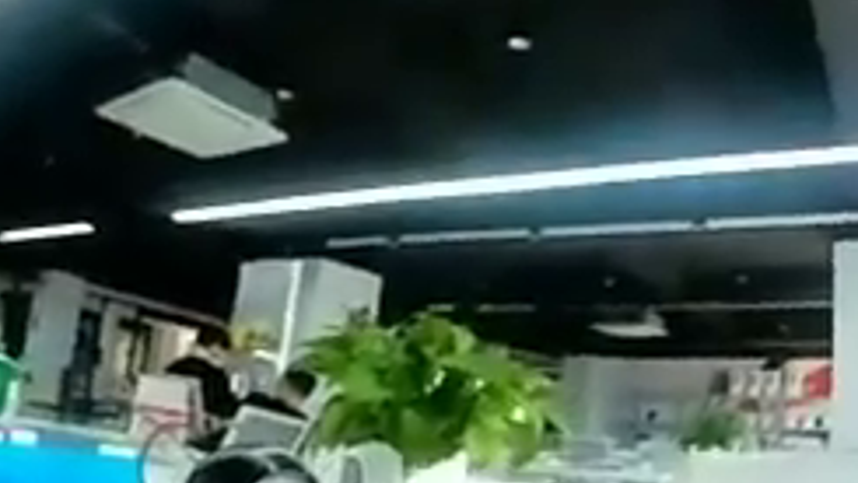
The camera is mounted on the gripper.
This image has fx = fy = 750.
To fit around the green plant @ (432, 393), the fingers should spread 8 inches.
Physically, the green plant @ (432, 393) is about 12 inches in length.
